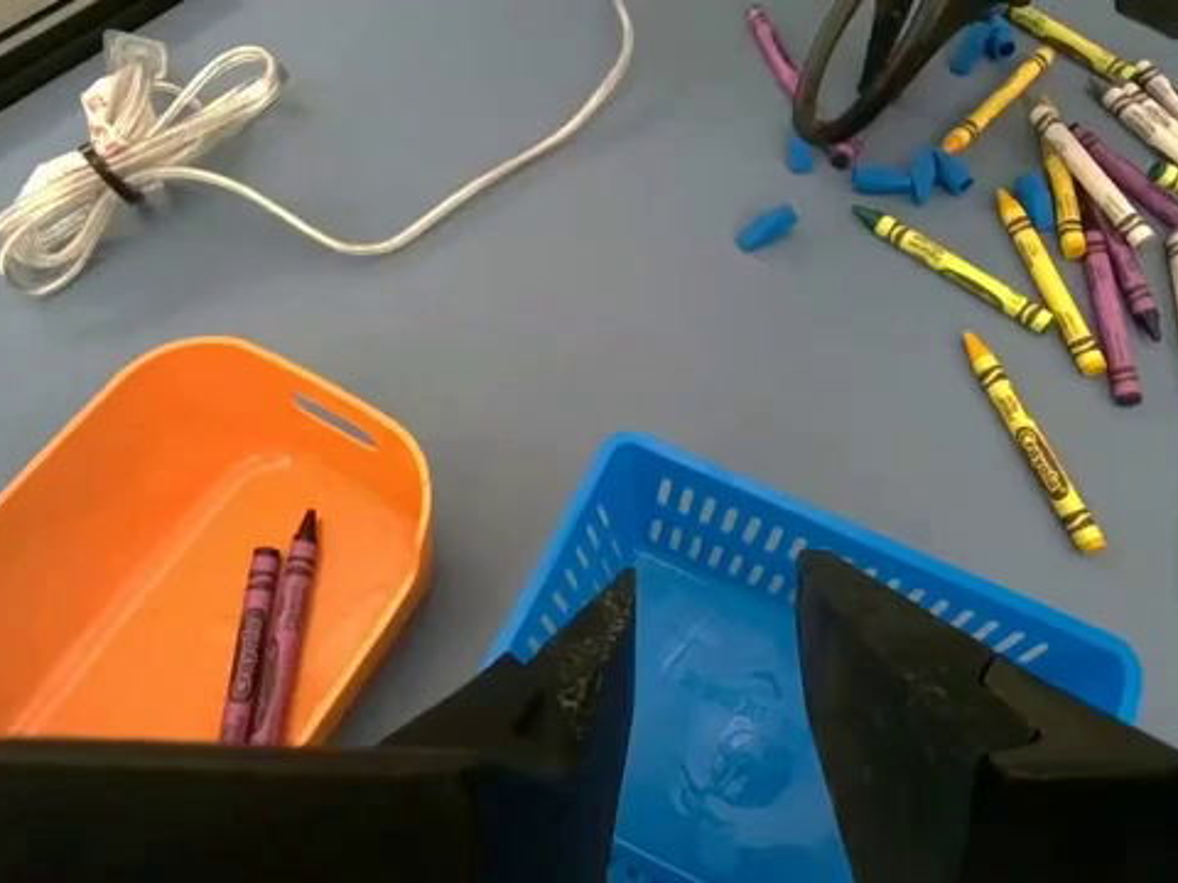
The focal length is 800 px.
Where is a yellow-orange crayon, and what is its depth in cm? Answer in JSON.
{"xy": [1022, 428], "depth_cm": 28.6}
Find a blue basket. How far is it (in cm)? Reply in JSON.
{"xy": [727, 813], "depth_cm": 23.4}
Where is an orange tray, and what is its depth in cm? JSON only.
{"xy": [57, 636], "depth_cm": 23.9}
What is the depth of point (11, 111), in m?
0.349
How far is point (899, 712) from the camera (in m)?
0.073
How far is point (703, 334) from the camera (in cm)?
30.8
